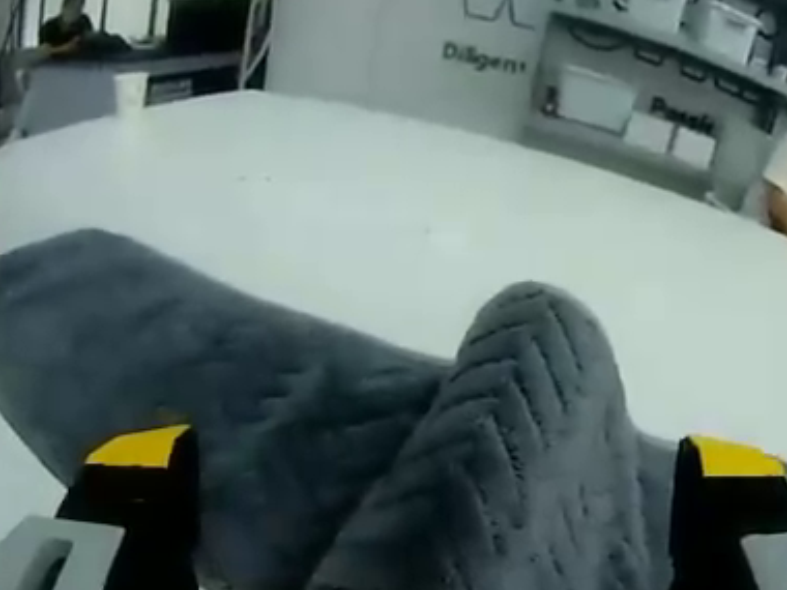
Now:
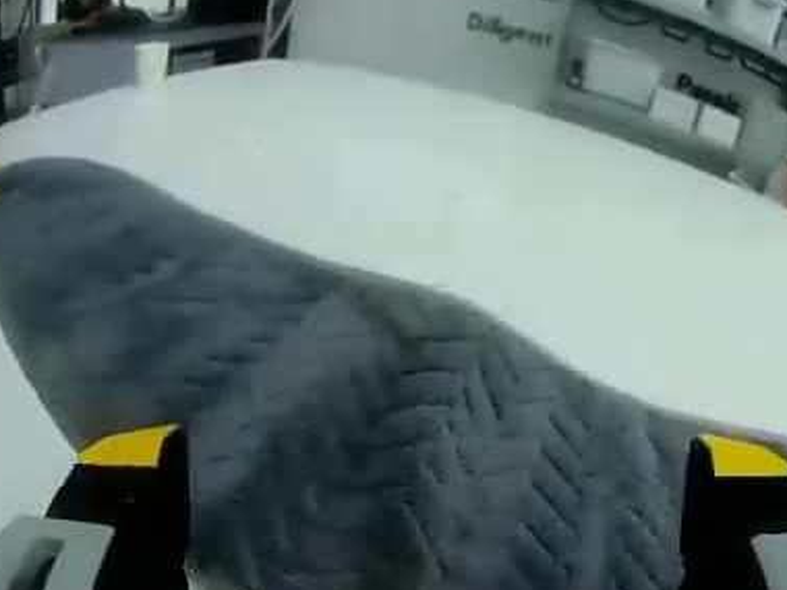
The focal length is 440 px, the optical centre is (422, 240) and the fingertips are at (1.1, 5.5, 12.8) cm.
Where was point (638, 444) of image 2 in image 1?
[629, 472]
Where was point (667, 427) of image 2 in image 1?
[653, 458]
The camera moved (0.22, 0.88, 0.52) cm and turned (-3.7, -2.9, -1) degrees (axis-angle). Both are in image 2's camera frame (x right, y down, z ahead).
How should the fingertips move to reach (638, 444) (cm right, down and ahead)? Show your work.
Same point in image 1: (629, 472)
Lens distortion: too large to triangulate
Estimated depth ≈ 16.3 cm
Right of the camera ≈ 9.6 cm
Down from the camera ≈ 9.1 cm
Offset = (right, down, depth) − fingertips = (9.6, 9.1, 16.3) − (1.1, 5.5, 12.8) = (8.5, 3.6, 3.5) cm
Between the fingers? no
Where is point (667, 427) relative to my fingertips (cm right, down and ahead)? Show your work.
Same point in image 1: (653, 458)
Lens distortion: too large to triangulate
Estimated depth ≈ 18.6 cm
Right of the camera ≈ 12.7 cm
Down from the camera ≈ 9.7 cm
Offset = (right, down, depth) − fingertips = (12.7, 9.7, 18.6) − (1.1, 5.5, 12.8) = (11.6, 4.2, 5.8) cm
Between the fingers? no
